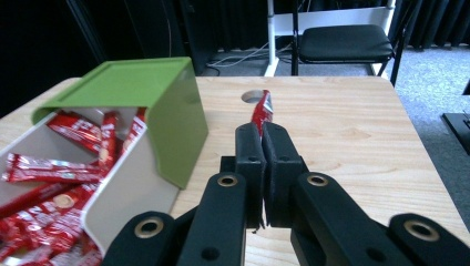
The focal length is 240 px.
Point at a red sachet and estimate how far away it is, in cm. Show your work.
Pixel: (69, 124)
Opposite edges: (72, 139), (83, 117)
Size in the image = sqrt((83 - 72)^2 + (139 - 117)^2) = 25 px
Real size: about 2.7 cm
Depth = focal length * real size / size in the image = 240 * 2.7 / 25 = 25.9 cm
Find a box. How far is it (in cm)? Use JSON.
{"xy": [151, 83], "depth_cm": 27.9}
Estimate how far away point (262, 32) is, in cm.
209.2
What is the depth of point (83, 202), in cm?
24.4
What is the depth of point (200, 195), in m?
0.301
